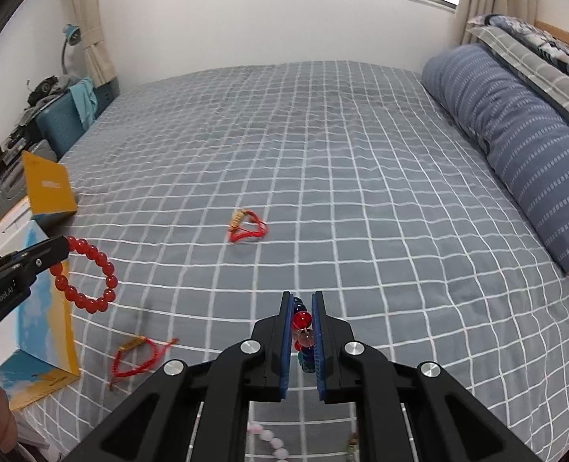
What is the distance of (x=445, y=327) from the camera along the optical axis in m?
0.23

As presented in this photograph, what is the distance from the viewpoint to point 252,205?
0.39m

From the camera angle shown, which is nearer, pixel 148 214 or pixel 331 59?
pixel 148 214

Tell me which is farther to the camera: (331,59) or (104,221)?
(331,59)

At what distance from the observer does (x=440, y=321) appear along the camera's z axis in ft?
0.77

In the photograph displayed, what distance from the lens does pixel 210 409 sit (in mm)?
46

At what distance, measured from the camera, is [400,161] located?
0.47m

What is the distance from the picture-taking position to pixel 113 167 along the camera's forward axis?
559 millimetres

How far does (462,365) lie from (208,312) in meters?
0.30

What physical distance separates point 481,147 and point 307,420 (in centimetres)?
74.6

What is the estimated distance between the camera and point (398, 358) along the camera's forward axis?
0.709 feet

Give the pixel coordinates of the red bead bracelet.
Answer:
(86,275)

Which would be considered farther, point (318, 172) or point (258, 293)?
point (318, 172)

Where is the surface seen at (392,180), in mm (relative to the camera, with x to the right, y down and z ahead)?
(199, -96, 420)

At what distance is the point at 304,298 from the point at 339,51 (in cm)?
105.2

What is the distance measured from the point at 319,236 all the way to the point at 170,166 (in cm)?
38.7

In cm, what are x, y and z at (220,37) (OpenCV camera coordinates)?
(-30.8, -86.6, 82.3)

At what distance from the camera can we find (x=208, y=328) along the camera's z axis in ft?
0.83
